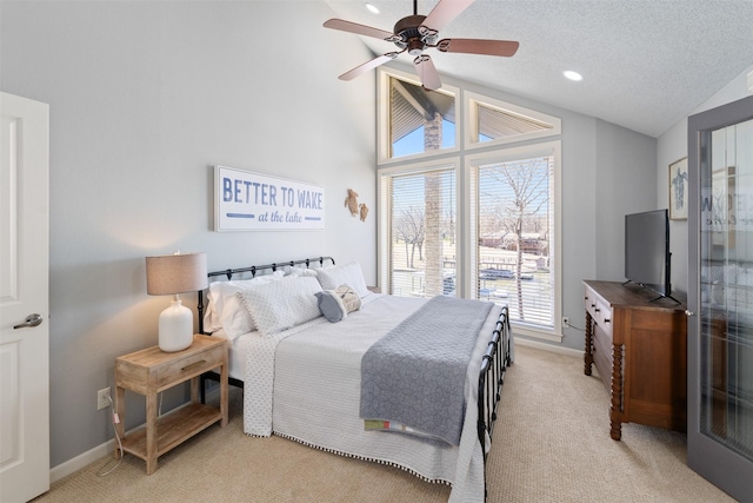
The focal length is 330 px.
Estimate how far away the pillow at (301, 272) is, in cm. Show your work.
Opposite edges: (286, 272), (316, 273)
Actual size: about 30.7 cm
Size in the image = sqrt((316 - 286)^2 + (273 - 272)^2) = 30 px
Depth = focal length * actual size / size in the image = 330 * 30.7 / 30 = 337.7 cm
